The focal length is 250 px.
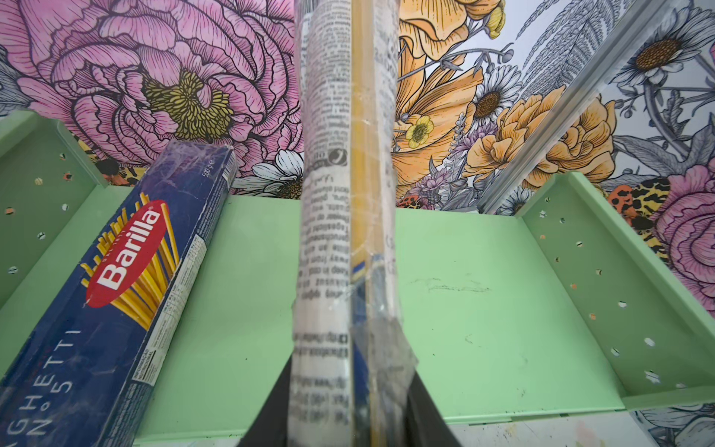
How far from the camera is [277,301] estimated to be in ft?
0.71

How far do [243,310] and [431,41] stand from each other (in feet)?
1.34

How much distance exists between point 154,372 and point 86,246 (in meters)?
0.14

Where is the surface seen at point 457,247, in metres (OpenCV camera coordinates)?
(0.125, 0.034, 0.287)

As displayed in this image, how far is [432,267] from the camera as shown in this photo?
26.6 centimetres

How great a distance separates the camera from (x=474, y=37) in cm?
38.5

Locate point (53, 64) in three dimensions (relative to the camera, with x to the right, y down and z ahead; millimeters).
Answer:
(-309, -147, 261)

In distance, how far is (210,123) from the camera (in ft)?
1.16

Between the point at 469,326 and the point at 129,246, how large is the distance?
284mm

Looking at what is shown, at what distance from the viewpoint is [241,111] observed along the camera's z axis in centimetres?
35.5

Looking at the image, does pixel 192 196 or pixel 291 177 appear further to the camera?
pixel 291 177

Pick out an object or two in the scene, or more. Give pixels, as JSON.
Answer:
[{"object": "clear spaghetti bag", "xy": [340, 173]}]

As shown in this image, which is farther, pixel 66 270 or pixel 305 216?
pixel 66 270

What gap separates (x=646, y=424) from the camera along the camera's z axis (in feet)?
1.58

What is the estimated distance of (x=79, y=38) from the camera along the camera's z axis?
0.25 m

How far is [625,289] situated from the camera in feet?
0.73

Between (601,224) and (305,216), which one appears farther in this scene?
(601,224)

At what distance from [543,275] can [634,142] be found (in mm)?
414
